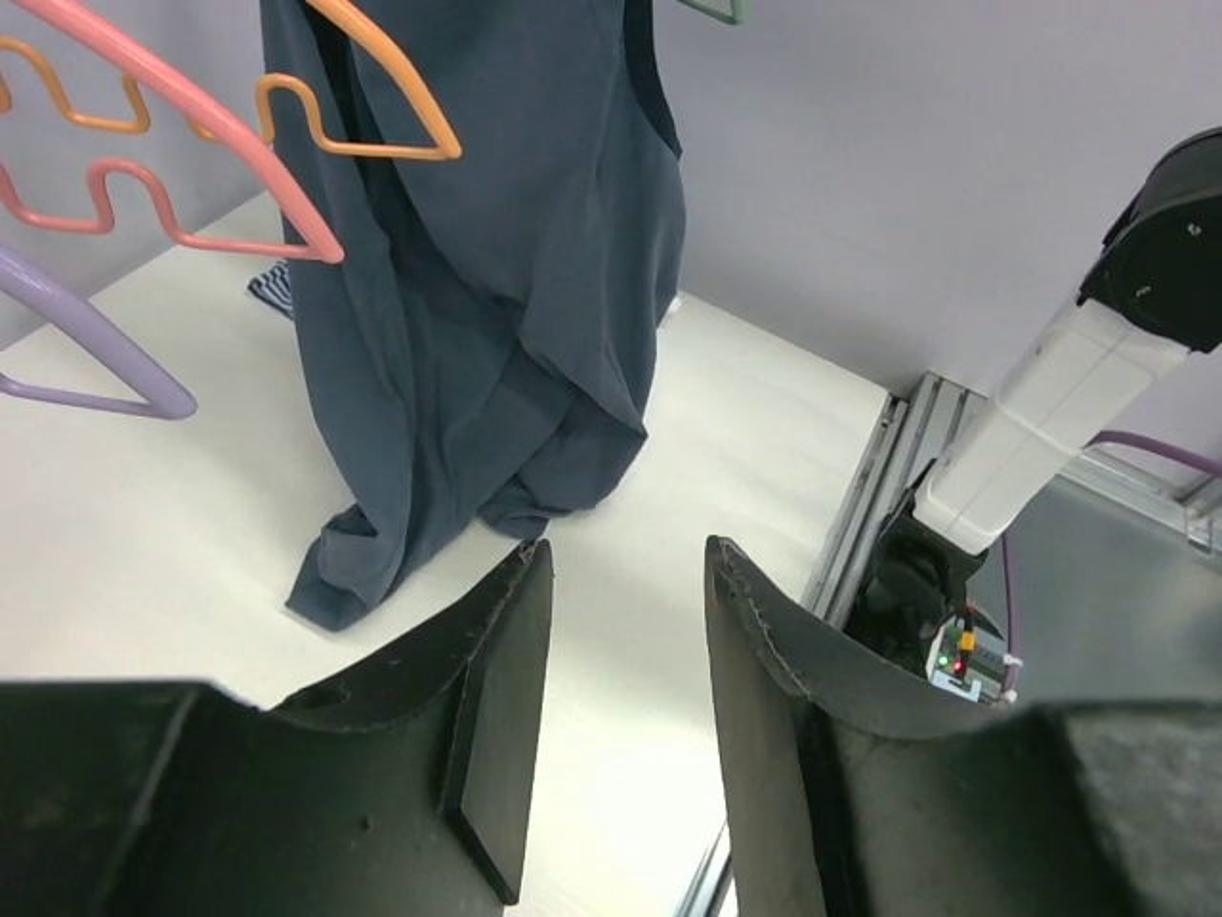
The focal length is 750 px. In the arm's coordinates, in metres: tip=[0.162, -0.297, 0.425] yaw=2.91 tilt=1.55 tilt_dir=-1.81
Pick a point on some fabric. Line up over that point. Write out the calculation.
Fabric: at (478, 339)
Going straight down, the gripper lands at: (532, 897)
Offset right in the picture ≈ -0.075 m
Offset up in the picture ≈ 0.349 m
Picture right, in the arm's axes = (cos(yaw), sin(yaw)) = (cos(2.91), sin(2.91)) = (-0.973, 0.230)
Picture up, in the arm's axes = (-sin(yaw), cos(yaw)) = (-0.230, -0.973)
Move = offset right × picture right + offset up × picture up = -0.075 × (-0.973, 0.230) + 0.349 × (-0.230, -0.973) = (-0.007, -0.357) m
Target = tip + move = (0.162, -0.297) + (-0.007, -0.357) = (0.155, -0.654) m
Length of the move = √((-0.007)² + (-0.357)²) = 0.357 m
Lined up before the move (within 0.02 m)? 0.357 ≥ 0.02, so no
